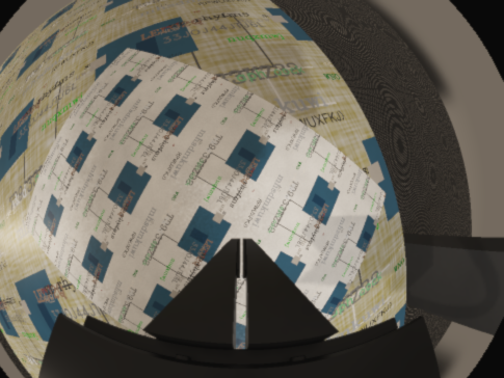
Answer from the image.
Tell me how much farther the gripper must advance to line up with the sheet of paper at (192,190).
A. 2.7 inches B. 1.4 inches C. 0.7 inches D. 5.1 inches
B. 1.4 inches
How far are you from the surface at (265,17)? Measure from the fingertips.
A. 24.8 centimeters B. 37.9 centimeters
A. 24.8 centimeters
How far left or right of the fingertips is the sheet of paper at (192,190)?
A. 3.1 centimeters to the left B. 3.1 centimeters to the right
A. 3.1 centimeters to the left
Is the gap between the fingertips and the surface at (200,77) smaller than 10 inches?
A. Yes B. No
A. Yes
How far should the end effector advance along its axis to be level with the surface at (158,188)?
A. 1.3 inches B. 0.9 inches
A. 1.3 inches
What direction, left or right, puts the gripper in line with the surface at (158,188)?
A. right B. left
B. left
